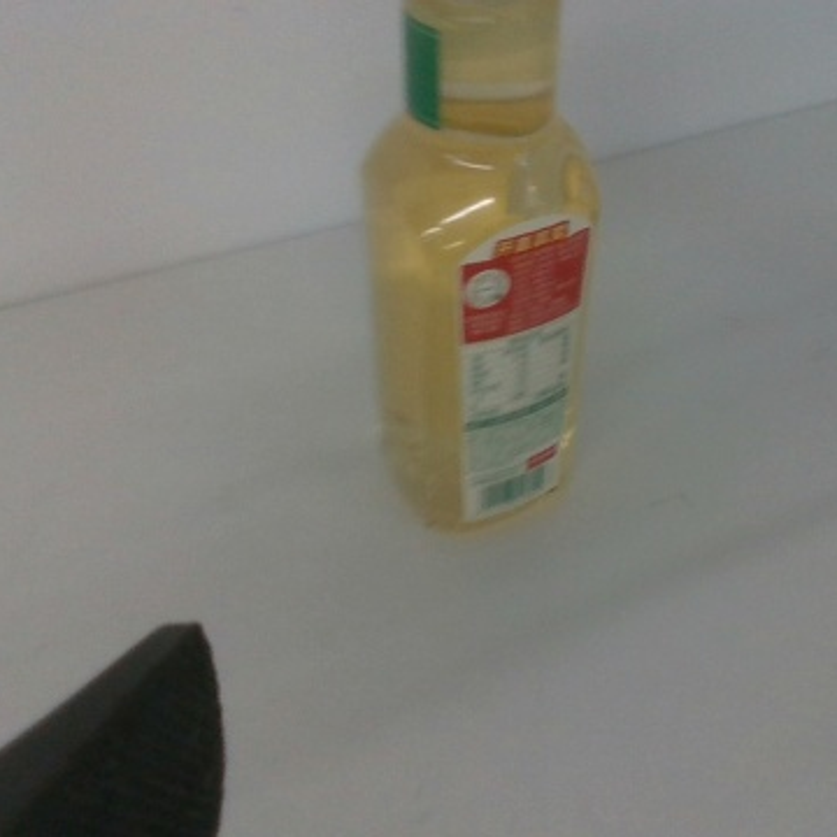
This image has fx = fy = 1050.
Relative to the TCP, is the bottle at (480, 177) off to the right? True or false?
false
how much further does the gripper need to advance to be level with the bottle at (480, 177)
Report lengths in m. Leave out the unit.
0.186
